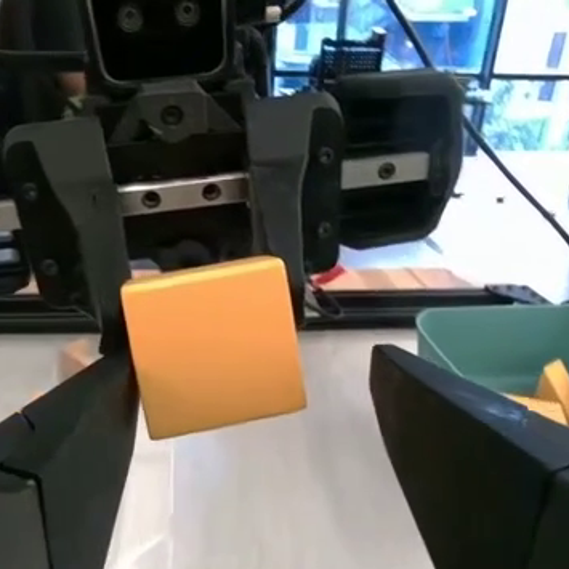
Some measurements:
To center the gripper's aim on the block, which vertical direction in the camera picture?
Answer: up
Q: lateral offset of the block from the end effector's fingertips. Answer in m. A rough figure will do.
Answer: left 0.01 m
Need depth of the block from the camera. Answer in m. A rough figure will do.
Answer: 0.09 m
